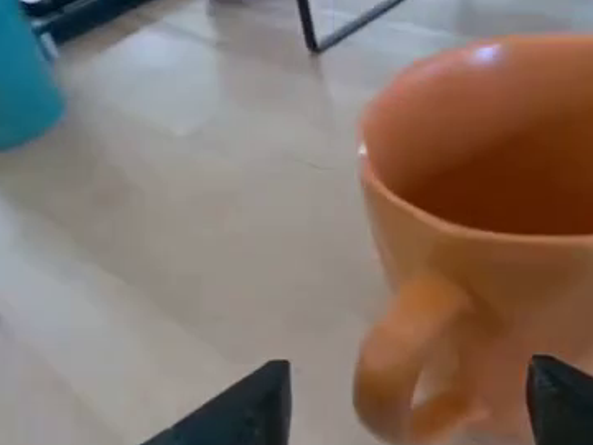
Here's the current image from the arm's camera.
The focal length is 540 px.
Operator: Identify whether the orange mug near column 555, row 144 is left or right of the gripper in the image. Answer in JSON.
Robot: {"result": "right"}
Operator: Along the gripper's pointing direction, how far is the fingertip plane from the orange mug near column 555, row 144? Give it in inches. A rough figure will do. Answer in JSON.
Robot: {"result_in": 3}
